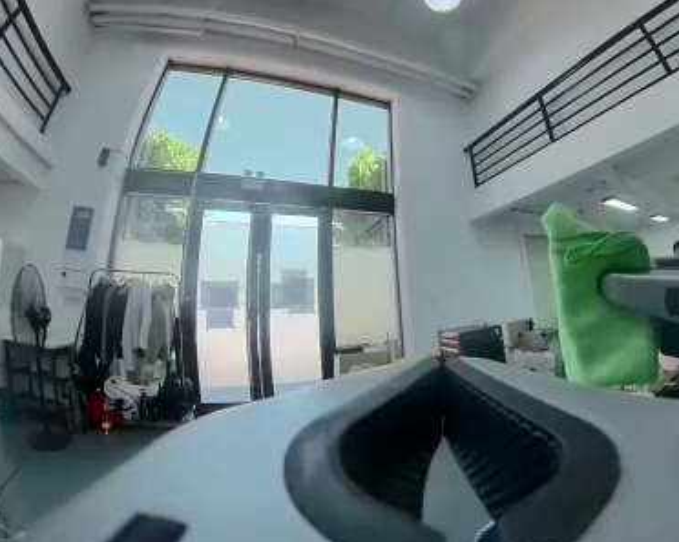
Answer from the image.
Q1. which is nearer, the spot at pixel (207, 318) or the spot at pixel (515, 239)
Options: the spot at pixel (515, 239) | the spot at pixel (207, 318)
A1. the spot at pixel (207, 318)

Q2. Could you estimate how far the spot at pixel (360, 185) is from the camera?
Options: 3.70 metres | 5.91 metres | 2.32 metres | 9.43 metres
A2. 3.70 metres

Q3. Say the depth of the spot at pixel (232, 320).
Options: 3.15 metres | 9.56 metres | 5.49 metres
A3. 3.15 metres

